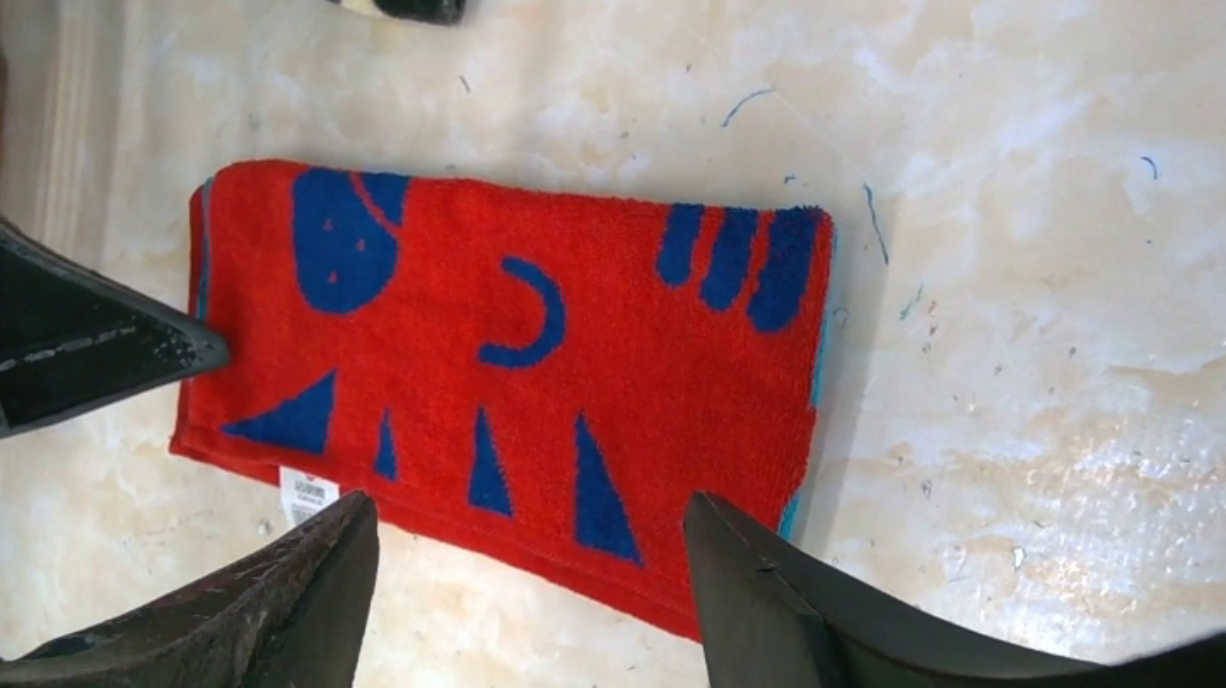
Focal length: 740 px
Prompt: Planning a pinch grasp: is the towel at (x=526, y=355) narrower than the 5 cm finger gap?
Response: no

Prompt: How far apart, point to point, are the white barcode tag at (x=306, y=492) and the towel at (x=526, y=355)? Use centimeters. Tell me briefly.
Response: roughly 11.6 cm

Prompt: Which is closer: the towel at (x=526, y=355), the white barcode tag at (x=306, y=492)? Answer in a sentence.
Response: It looks like the towel is nearer.

